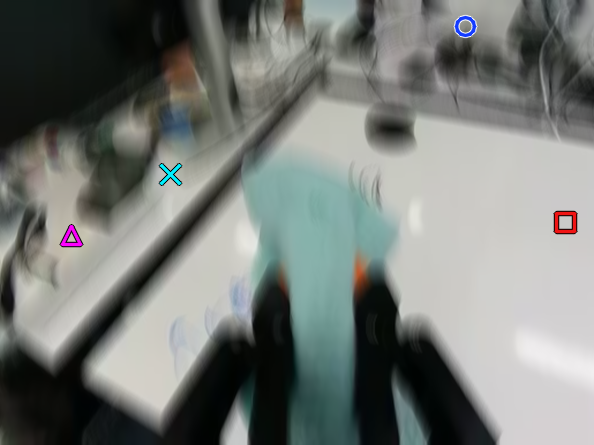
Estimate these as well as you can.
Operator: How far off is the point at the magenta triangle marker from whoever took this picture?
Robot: 0.433 m
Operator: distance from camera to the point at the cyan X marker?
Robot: 0.540 m
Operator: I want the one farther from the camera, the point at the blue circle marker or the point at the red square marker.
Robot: The point at the blue circle marker
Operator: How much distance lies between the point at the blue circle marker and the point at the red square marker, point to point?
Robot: 0.514 m
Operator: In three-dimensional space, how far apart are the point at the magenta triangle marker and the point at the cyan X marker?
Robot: 0.180 m
